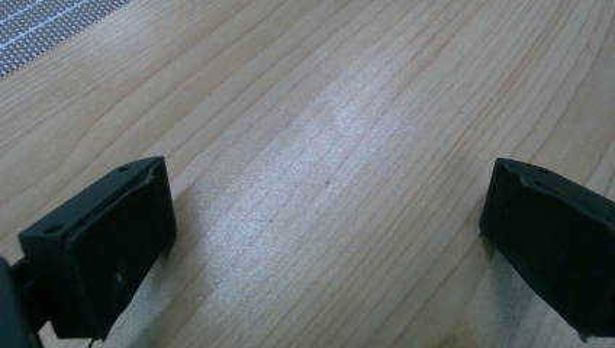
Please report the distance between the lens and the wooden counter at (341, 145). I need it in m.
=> About 0.108 m from the camera.
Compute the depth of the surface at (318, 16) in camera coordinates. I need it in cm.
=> Looks like 13.1 cm.
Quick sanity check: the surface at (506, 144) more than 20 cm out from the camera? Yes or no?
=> no
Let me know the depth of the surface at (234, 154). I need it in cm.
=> About 10.7 cm.
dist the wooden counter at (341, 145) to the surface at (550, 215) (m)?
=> Looks like 0.061 m.
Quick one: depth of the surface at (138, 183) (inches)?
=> Its depth is about 2.9 in.
